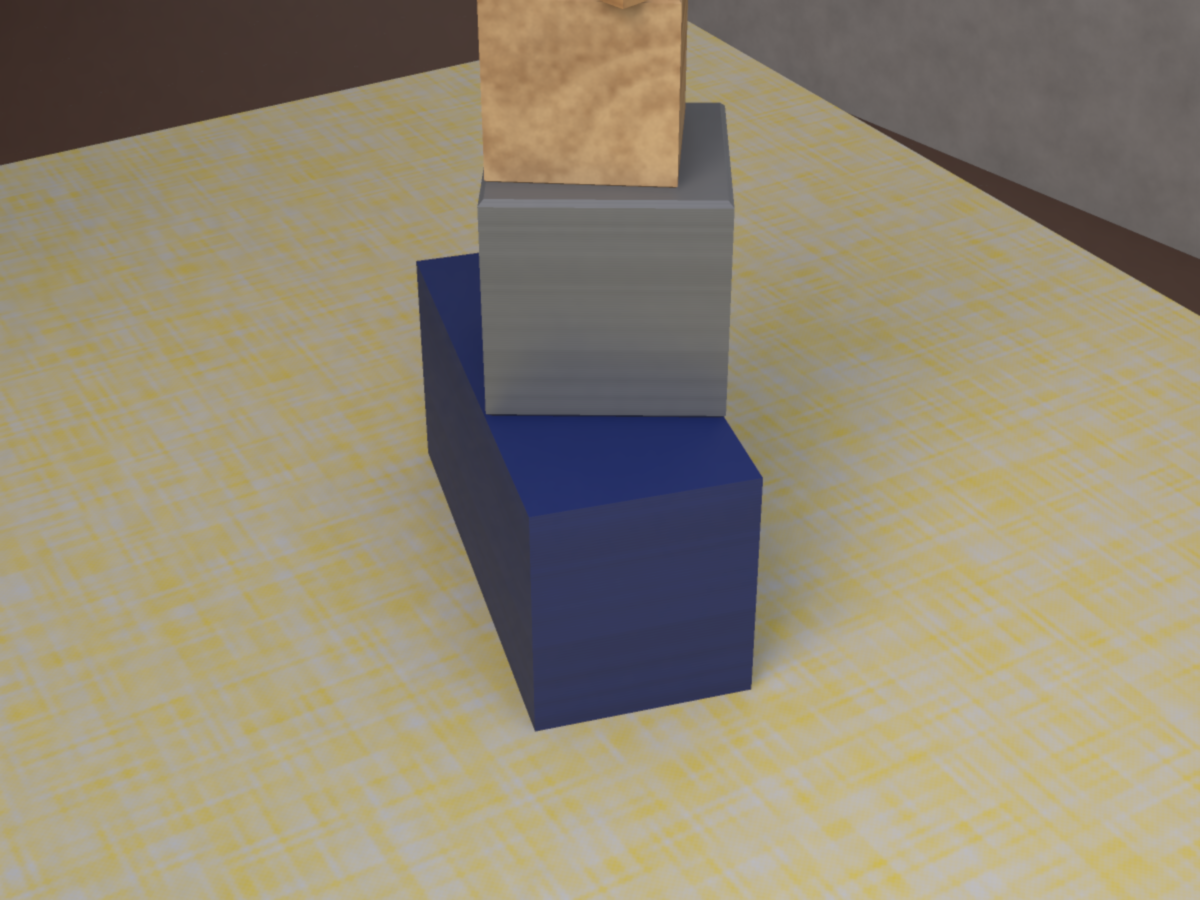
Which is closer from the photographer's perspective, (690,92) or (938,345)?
(938,345)

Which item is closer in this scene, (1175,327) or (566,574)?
(566,574)

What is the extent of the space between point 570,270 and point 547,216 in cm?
1.2

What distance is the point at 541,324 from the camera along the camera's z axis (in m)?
0.367

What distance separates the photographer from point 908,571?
42.4cm

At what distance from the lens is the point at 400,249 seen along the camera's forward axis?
1.821 ft

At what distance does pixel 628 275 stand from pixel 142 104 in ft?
8.646

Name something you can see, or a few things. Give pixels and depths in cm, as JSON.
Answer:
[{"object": "block", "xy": [592, 531], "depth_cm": 35.7}]

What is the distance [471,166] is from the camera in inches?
23.72

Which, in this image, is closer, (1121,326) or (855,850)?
(855,850)

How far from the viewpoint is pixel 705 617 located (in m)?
0.377

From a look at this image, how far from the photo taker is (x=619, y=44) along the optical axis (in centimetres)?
34.2

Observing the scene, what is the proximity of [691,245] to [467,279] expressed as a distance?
0.086m

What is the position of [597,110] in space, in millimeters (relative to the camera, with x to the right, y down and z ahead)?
(0, -63, 349)

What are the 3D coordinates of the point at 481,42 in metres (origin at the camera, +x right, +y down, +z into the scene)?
(-0.022, -0.074, 0.344)

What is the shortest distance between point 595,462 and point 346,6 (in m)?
2.962

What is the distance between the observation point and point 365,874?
34.8 centimetres

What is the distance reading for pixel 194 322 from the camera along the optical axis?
1.703 ft
